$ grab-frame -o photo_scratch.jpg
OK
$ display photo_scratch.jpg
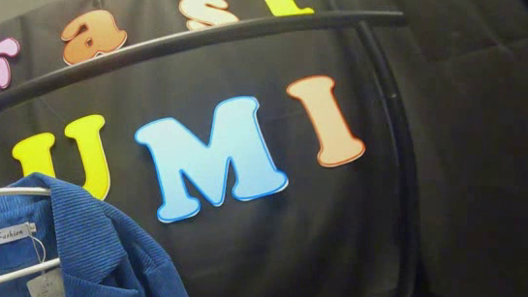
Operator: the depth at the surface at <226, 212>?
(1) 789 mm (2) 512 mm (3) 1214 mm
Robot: 1
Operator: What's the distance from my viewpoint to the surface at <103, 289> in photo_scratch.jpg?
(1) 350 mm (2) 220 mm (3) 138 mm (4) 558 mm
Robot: 2
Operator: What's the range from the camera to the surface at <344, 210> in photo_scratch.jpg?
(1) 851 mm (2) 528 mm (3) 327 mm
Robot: 1
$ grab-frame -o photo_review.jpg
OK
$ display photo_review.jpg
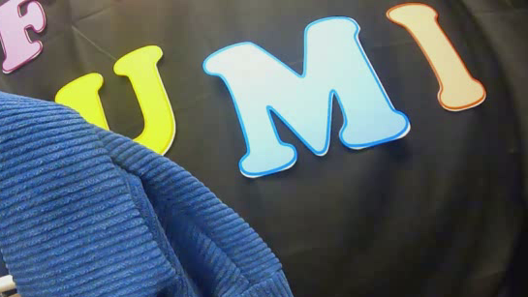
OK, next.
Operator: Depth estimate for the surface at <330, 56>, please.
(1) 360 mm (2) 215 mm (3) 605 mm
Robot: 3
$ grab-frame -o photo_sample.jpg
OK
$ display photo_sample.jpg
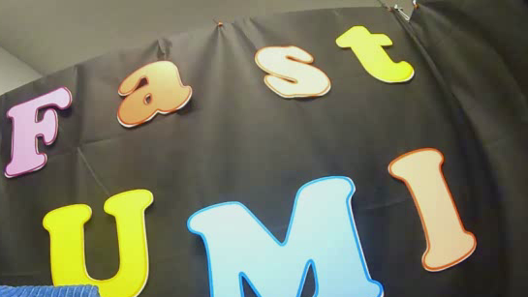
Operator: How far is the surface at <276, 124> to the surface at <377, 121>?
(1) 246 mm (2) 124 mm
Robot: 1
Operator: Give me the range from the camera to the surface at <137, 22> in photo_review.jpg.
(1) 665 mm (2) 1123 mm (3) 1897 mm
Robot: 1
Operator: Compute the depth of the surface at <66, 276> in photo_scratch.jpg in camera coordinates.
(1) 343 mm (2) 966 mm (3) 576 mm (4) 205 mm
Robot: 4
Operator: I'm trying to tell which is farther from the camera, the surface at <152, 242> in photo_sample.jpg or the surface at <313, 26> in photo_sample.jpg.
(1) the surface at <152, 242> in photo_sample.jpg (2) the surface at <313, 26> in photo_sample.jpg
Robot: 2
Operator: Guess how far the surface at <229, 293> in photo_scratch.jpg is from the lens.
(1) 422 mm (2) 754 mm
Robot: 2
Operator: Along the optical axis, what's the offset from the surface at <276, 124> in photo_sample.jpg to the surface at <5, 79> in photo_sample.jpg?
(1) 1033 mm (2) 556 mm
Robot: 1
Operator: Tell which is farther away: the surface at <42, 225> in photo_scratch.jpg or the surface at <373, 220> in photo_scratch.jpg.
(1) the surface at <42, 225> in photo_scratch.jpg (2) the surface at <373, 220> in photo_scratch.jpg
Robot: 2
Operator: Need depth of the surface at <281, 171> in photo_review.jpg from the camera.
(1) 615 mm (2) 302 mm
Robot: 1
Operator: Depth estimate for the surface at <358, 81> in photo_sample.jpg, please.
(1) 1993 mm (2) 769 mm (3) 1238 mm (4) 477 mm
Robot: 2
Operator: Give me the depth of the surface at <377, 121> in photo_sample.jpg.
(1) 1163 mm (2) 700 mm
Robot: 2
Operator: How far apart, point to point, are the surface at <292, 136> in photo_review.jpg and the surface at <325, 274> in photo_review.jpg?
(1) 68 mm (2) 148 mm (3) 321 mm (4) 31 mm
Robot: 3
